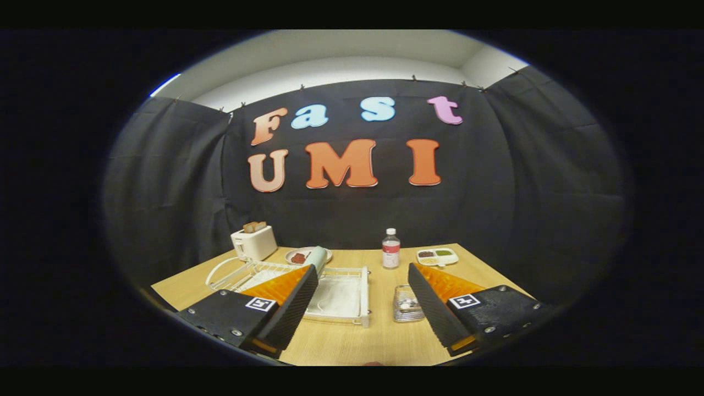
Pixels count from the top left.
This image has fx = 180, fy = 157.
What's the distance to the spot at (x=370, y=190) from the camera position? Answer in centimeters. No need to be exact.
~85 cm
How far away from the viewer does the round dish at (x=294, y=257) sit? Answer in centimeters. No need to be exact.
~71 cm
Tell me the distance between the spot at (x=331, y=258) and the round dish at (x=294, y=257). Answer in centimeters. No need to be exact.
~17 cm
Check whether the distance from the camera to the white toaster at (x=253, y=242) is below 40 cm. True or false?
false
